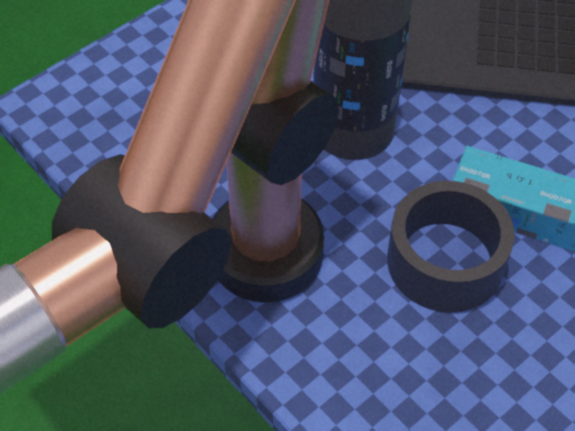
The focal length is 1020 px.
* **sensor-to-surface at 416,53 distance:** 0.968 meters
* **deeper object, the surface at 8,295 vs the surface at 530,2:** The surface at 530,2
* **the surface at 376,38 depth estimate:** 0.786 meters
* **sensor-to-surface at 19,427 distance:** 1.601 meters
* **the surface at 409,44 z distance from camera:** 0.975 meters
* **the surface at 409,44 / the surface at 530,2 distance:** 0.136 meters
